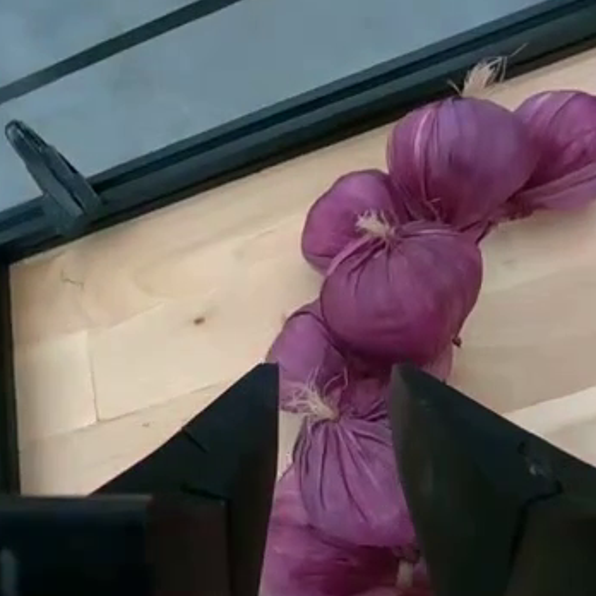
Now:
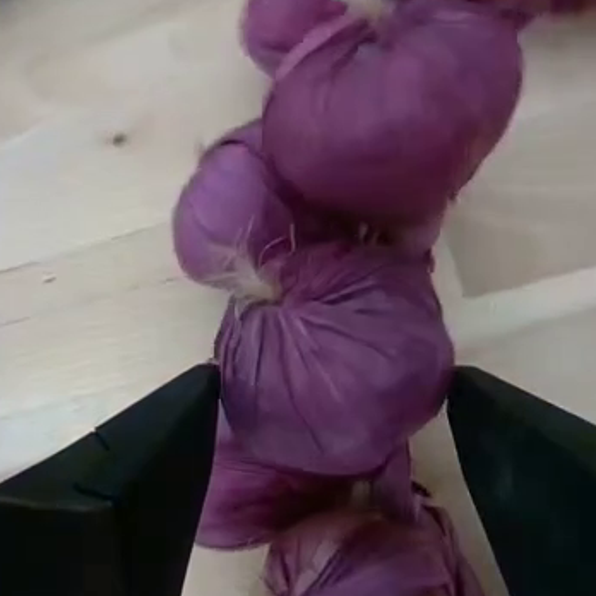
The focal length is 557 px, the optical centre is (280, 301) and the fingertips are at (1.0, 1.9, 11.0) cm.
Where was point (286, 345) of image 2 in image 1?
[341, 448]
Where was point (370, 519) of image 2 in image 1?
[409, 593]
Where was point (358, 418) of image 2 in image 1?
[391, 502]
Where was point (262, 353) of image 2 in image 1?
[325, 454]
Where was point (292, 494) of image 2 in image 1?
[350, 569]
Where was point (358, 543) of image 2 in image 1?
out of view
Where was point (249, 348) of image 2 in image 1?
[316, 451]
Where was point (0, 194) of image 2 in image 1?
[112, 362]
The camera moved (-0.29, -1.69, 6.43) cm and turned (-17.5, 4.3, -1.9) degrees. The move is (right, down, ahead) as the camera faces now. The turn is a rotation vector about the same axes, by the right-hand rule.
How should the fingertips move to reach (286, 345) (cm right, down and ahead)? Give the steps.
Same point in image 1: (341, 448)
Lens distortion: small
Corrected for the turn = (341, 448) rotated by (17.5, -4.3, 1.9) degrees = (295, 275)
Parallax in y = 275 - 345 = -70 px
Pixels from centre = 275 - 301 = -26 px
Depth = (focal length * move down - pixels from centre * move ahead) / parallax = (557 * (-1.69) - (-26) * 6.43) / (-70) = (-941.33 - (-167.18)) / (-70) = -774.15 / (-70) = 11.1 cm
Right of the camera = (x - centre x) * depth / focal length = (286 - 280) * 11.1 / 557 = 0.1 cm
Down from the camera = (y - centre y) * depth / focal length = (345 - 301) * 11.1 / 557 = 0.9 cm
From the fingertips = (right, down, depth) - fingertips = (0.1, 0.9, 11.1) - (1.0, 1.9, 11.0) = (-0.9, -1.0, 0.1) cm
Between the fingers? yes
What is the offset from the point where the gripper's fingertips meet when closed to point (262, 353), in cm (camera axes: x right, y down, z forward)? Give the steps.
Same point in image 1: (325, 454)
Lens distortion: small
Corrected for the turn = (325, 454) rotated by (17.5, -4.3, 1.9) degrees = (280, 281)
Parallax in y = 281 - 353 = -72 px
Pixels from centre = 281 - 301 = -20 px
Depth = (focal length * move down - pixels from centre * move ahead) / parallax = (557 * (-1.69) - (-20) * 6.43) / (-72) = (-941.33 - (-128.6)) / (-72) = -812.73 / (-72) = 11.3 cm
Right of the camera = (x - centre x) * depth / focal length = (262 - 280) * 11.3 / 557 = -0.4 cm
Down from the camera = (y - centre y) * depth / focal length = (353 - 301) * 11.3 / 557 = 1.1 cm
From the fingertips = (right, down, depth) - fingertips = (-0.4, 1.1, 11.3) - (1.0, 1.9, 11.0) = (-1.4, -0.8, 0.3) cm
Between the fingers? maybe
